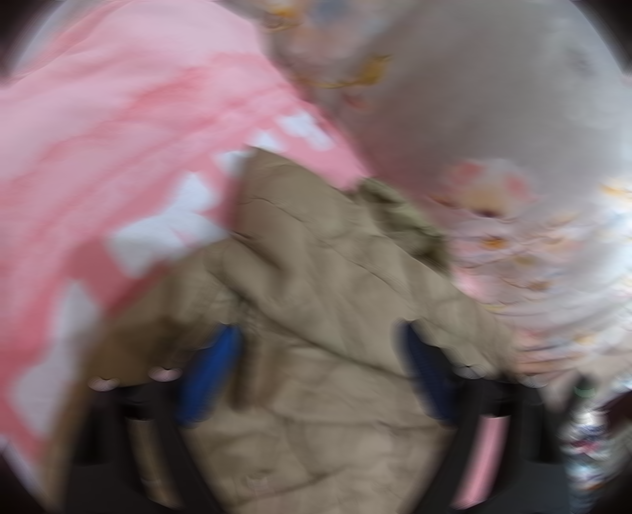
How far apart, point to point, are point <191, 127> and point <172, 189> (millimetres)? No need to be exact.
97 millimeters

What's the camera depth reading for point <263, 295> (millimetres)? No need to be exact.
161 millimeters

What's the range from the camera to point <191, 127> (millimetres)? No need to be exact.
223 millimeters

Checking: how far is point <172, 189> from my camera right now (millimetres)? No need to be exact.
185 millimeters

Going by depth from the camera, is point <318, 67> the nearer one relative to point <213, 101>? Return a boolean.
false

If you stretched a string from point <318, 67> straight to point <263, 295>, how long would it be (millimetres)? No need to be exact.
413 millimeters

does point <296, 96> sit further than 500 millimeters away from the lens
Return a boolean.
false

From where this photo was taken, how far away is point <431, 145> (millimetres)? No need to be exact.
367 millimeters

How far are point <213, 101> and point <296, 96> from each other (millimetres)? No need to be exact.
198 millimeters

